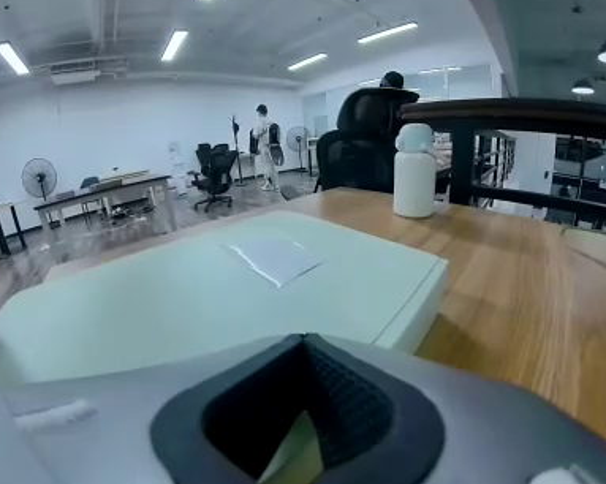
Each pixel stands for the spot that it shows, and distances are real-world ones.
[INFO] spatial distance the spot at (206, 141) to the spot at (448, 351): 598cm
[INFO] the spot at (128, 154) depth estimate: 420cm
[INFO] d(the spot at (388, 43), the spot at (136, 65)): 551cm
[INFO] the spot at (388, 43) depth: 402cm
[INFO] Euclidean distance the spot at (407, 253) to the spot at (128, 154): 582cm
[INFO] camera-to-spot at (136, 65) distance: 361cm
